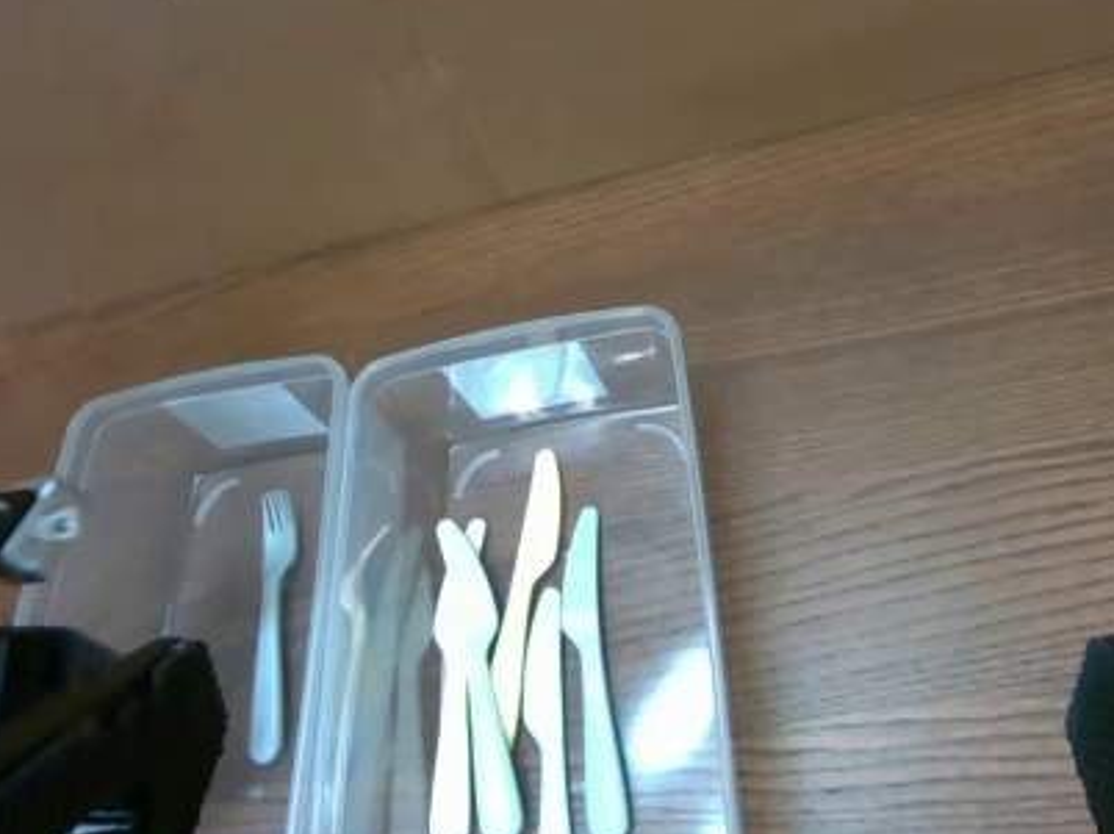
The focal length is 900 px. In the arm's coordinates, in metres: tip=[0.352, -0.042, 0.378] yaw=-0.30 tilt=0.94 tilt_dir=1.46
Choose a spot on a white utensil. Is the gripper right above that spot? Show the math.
White utensil: pixel (602, 768)
Where the gripper would land: (833, 793)
Gap right in the image: about -0.113 m
Gap up in the image: about 0.011 m
Image right, in the arm's axes = (cos(yaw), sin(yaw)) = (cos(-0.30), sin(-0.30)) = (0.955, -0.296)
Image up, in the arm's axes = (-sin(yaw), cos(yaw)) = (0.296, 0.955)
Move = gap right * image right + gap up * image up = -0.113 * (0.955, -0.296) + 0.011 * (0.296, 0.955) = (-0.105, 0.044) m
New position = tip + move = (0.352, -0.042) + (-0.105, 0.044) = (0.247, 0.002) m
Length of the move = sqrt((-0.105)^2 + 0.044^2) = 0.114 m
Lined up (within 0.02 m)? 0.114 >= 0.02, so no
